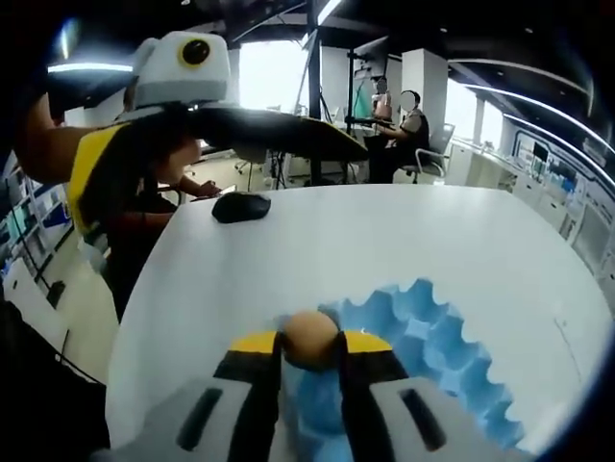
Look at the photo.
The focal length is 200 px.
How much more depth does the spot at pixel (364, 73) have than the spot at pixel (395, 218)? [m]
approximately 0.845 meters
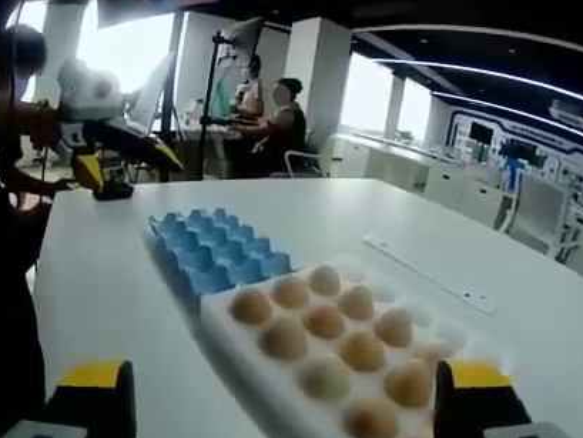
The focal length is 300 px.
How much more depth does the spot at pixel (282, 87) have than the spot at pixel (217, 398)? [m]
approximately 2.230 meters
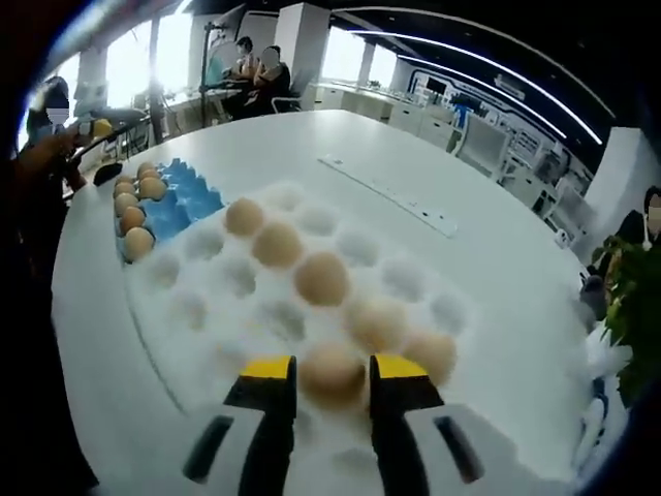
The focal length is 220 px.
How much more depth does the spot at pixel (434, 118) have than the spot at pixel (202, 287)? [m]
approximately 1.751 meters
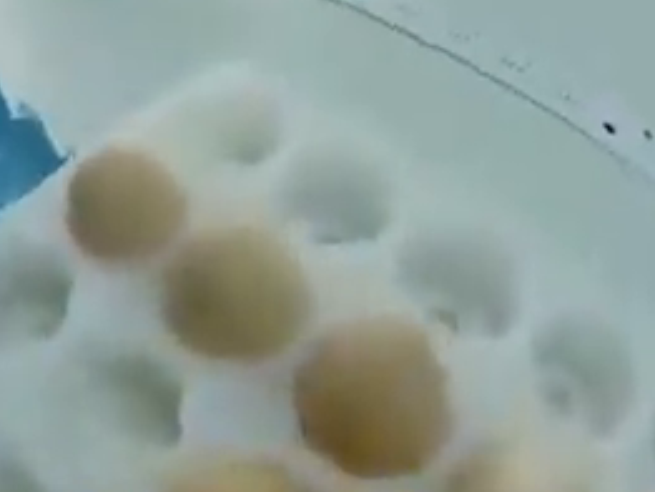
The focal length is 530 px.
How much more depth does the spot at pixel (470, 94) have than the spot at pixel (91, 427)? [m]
approximately 0.161 meters
